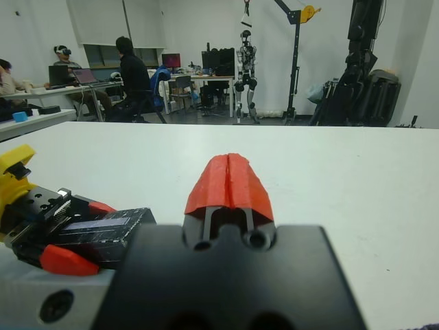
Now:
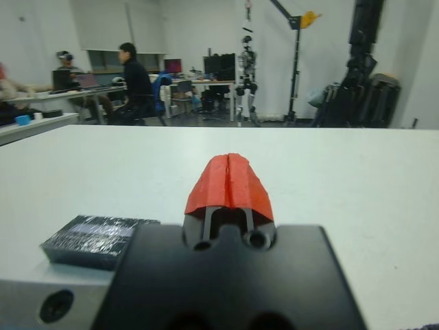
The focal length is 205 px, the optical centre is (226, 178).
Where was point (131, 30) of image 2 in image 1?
[128, 24]
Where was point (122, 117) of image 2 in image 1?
[120, 112]
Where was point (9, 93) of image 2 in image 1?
[7, 89]
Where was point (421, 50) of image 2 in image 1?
[421, 46]
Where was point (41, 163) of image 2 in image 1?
[39, 161]
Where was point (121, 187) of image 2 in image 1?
[118, 185]
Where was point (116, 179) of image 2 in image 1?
[113, 177]
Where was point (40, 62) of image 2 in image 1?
[37, 57]
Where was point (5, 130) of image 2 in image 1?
[2, 127]
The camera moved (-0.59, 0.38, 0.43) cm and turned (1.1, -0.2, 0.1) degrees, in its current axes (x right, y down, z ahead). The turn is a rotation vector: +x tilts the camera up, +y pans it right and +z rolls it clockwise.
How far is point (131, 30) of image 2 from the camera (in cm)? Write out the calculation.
In image 1: (128, 24)
Lens distortion: small
With the camera's turn undone = (128, 24) rotated by (-1.1, 0.2, -0.1) degrees = (130, 30)
Parallax in x = 130 − 131 = -1 px, too small to triangulate
Estimated depth ≈ 361.7 cm
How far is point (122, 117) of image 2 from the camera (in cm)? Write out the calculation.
In image 1: (120, 112)
Lens distortion: small
With the camera's turn undone = (120, 112) rotated by (-1.1, 0.2, -0.1) degrees = (121, 117)
Parallax in x = 121 − 122 = -1 px, too small to triangulate
Estimated depth ≈ 231.8 cm
